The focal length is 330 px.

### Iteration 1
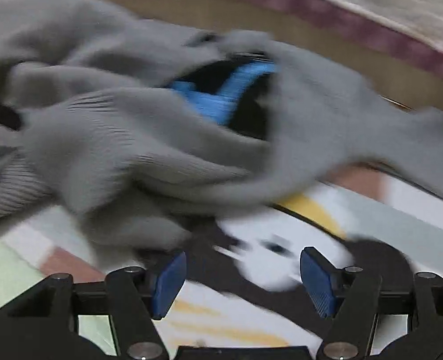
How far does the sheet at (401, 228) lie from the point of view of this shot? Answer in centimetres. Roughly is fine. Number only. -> 34
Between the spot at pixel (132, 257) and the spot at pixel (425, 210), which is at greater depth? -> spot at pixel (425, 210)
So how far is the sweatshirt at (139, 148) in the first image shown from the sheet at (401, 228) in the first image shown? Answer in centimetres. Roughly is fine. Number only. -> 30
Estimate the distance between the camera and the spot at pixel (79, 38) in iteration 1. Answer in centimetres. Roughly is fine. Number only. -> 38

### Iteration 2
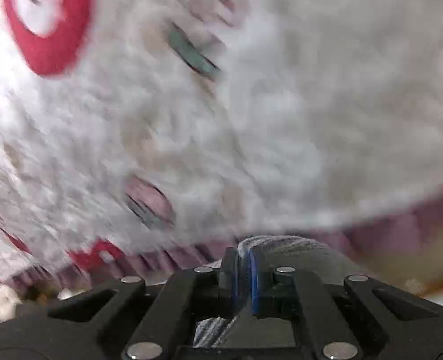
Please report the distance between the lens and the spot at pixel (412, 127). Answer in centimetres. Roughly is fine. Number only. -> 19
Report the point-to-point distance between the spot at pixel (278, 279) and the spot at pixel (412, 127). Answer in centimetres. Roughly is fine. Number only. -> 15
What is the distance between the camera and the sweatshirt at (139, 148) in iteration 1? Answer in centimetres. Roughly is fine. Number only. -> 25
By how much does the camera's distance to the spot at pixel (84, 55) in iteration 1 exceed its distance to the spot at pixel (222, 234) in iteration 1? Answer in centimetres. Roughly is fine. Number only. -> 7

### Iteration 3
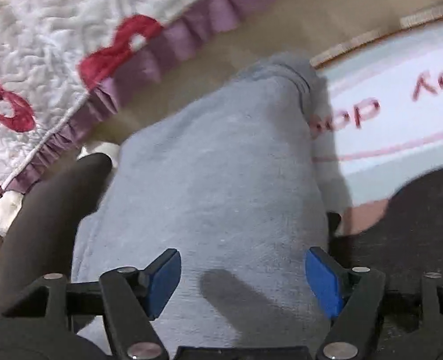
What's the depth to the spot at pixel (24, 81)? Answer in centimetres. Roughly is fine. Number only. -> 43
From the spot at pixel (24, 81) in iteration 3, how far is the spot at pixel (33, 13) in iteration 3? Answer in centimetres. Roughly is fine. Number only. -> 14
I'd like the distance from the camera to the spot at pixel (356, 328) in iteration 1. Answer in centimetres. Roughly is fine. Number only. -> 6
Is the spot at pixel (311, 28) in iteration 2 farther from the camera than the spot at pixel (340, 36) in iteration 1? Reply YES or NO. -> NO.
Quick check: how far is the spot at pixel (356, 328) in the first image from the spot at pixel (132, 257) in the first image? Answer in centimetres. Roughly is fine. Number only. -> 24
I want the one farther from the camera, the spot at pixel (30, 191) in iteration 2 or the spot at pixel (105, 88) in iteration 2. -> spot at pixel (30, 191) in iteration 2
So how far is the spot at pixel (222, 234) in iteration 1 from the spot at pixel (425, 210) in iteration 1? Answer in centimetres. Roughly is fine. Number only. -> 27
